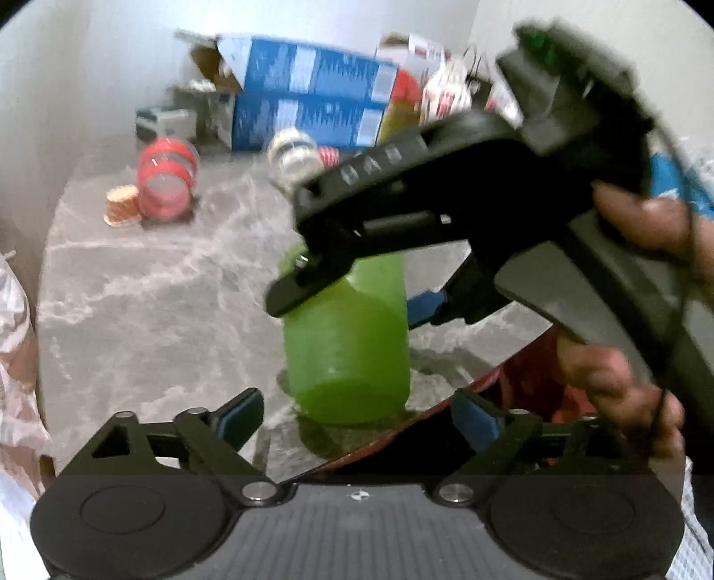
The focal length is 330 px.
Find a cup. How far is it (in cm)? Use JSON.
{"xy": [353, 348], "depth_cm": 14.8}
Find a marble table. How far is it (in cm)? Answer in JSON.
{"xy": [156, 290], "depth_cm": 21.5}
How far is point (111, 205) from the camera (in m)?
0.253
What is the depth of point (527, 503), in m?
0.051
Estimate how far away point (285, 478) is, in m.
0.146
